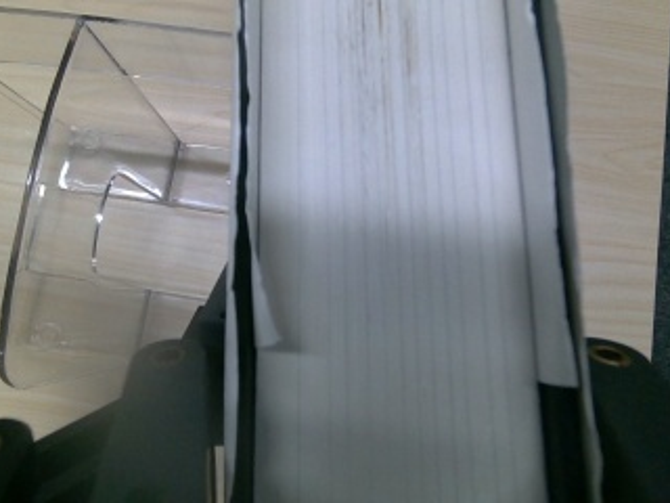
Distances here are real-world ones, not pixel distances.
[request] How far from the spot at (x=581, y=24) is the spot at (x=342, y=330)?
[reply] 32.8 cm.
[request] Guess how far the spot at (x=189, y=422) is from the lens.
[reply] 6.0 cm.
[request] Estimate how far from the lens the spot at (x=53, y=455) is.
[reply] 6.1 cm.
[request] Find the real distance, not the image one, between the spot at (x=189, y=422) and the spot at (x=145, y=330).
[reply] 23.7 cm.
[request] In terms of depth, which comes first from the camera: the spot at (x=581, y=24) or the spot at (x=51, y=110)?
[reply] The spot at (x=51, y=110).
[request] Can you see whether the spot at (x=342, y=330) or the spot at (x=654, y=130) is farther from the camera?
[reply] The spot at (x=654, y=130).
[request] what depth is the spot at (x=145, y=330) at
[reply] 27.5 cm.
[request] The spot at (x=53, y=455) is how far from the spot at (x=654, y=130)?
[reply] 35.4 cm.
